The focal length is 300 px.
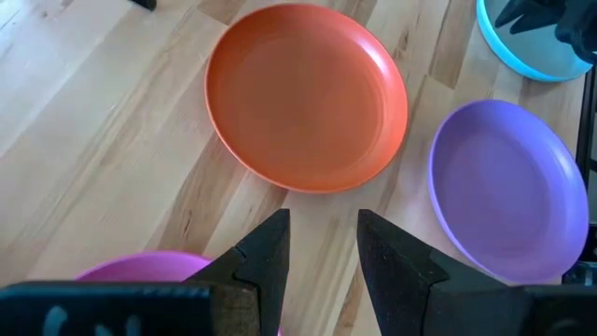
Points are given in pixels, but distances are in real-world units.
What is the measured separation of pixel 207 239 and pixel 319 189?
107 mm

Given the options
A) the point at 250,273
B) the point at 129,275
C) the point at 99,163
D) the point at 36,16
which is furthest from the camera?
the point at 36,16

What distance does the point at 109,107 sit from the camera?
0.27 meters

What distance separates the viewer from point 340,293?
275mm

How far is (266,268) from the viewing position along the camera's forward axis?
0.211 ft

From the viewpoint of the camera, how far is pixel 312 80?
1.046 ft

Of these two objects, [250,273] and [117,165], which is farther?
[117,165]

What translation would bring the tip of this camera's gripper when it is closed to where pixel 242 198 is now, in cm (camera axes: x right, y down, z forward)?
(-6.3, 0.6, 16.8)

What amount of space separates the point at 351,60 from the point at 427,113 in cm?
10.9

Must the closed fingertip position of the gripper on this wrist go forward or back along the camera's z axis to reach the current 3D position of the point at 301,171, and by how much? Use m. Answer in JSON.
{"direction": "forward", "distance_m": 0.178}

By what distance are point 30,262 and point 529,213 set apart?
1.578 feet

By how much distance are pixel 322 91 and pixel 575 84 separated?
38.0 cm

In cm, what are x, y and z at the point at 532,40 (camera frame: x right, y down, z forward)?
(32.4, -18.2, 41.8)

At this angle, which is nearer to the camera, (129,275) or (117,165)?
(129,275)

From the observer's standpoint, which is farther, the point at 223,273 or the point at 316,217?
the point at 316,217

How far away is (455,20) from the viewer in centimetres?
40.3

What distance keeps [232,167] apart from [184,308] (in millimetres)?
253

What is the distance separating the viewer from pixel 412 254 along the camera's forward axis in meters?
0.07

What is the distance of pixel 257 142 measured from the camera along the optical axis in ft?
0.93

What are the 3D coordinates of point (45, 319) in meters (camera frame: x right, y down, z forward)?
(-0.030, 0.018, 0.035)

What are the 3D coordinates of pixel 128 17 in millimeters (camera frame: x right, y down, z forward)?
(-172, -153, 299)

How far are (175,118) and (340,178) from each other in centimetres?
16.6

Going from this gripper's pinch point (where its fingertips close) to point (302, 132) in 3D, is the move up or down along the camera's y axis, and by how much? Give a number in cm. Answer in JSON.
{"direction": "up", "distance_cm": 5.7}

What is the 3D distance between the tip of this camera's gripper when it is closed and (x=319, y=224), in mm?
181

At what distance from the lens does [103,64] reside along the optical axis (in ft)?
0.92

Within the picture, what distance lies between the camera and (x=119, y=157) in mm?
263

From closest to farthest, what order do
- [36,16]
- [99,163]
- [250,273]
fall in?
[250,273], [99,163], [36,16]
